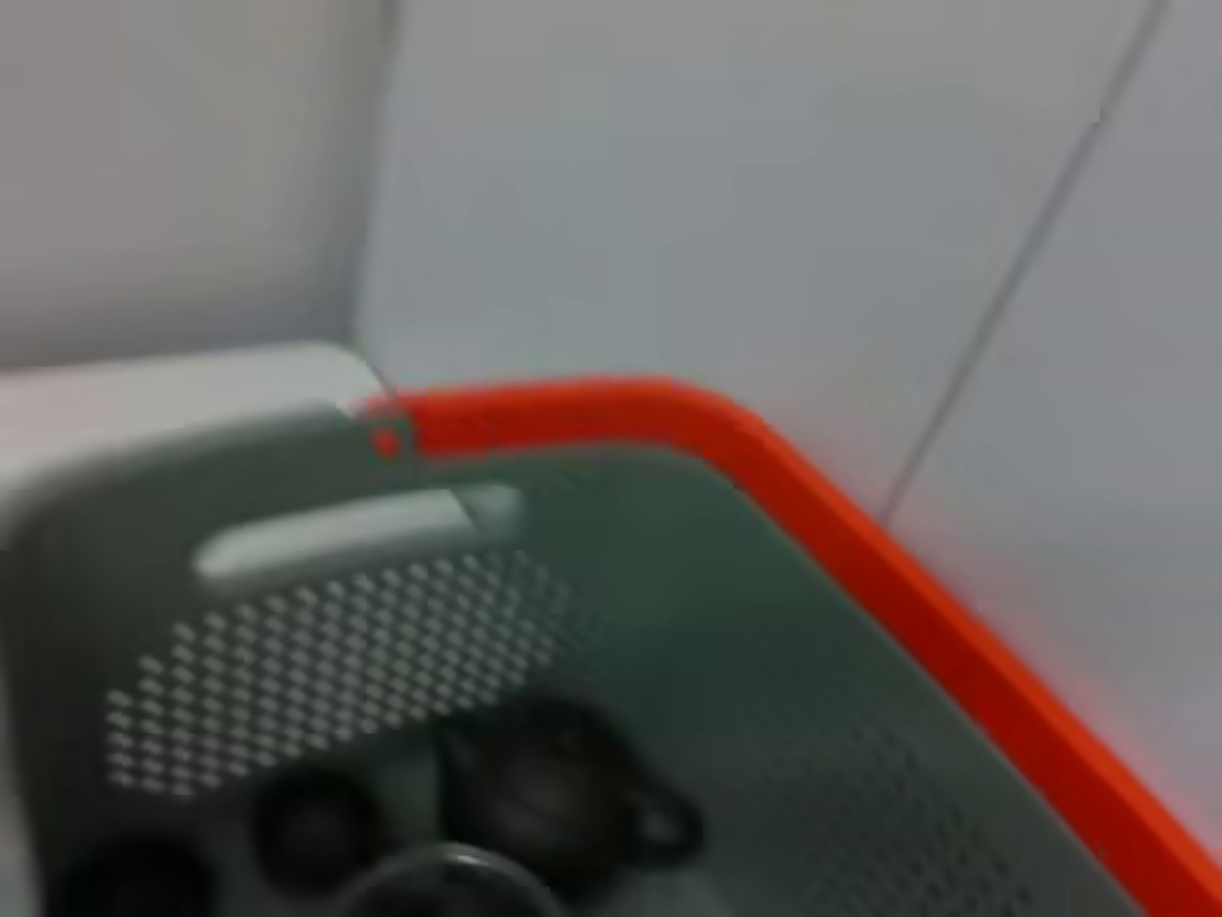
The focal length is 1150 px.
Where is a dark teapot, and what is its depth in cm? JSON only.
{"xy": [545, 788], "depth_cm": 43.5}
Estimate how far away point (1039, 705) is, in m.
0.330
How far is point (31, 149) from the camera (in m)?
0.589
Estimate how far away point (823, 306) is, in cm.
39.3
